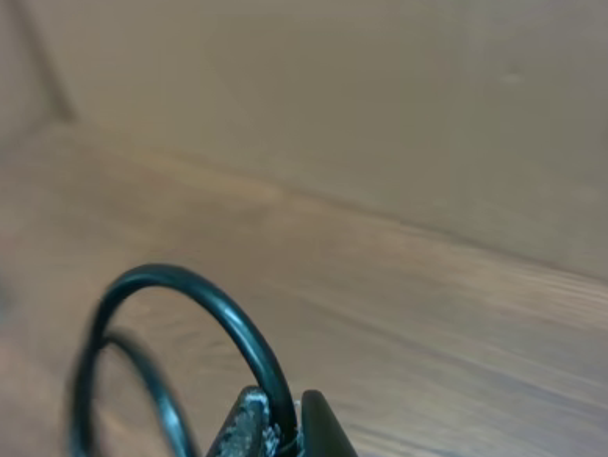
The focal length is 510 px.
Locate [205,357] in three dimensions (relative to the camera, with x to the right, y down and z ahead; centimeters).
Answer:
(-10.7, 14.0, 54.9)

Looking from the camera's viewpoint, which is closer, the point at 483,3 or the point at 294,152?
the point at 483,3

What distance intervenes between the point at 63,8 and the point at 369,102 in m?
0.487

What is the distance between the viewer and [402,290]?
58.7 cm

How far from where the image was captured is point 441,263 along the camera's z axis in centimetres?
60.9

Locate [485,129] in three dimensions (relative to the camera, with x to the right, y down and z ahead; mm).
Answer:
(187, -103, 526)

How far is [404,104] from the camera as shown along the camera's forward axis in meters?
0.555

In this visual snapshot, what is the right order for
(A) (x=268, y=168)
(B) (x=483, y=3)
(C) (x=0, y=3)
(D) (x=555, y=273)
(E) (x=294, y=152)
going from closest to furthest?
(B) (x=483, y=3), (D) (x=555, y=273), (E) (x=294, y=152), (A) (x=268, y=168), (C) (x=0, y=3)

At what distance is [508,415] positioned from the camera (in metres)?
0.473

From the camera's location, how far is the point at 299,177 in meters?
0.715

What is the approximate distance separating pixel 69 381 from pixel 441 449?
0.390 m

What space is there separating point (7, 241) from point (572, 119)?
0.728m

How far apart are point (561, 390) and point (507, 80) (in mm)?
299

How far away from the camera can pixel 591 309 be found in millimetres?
544

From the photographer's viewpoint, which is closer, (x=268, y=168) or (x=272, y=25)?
(x=272, y=25)

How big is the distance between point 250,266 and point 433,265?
0.731 ft

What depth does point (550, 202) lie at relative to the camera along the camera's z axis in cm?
54.4

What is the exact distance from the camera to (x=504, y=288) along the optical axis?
0.574 meters

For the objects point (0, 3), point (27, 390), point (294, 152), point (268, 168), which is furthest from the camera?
point (0, 3)

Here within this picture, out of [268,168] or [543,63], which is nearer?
[543,63]

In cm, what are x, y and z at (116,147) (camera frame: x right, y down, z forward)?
(-31.7, -13.6, 85.2)

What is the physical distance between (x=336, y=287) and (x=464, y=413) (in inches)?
7.72

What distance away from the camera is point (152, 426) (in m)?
0.499
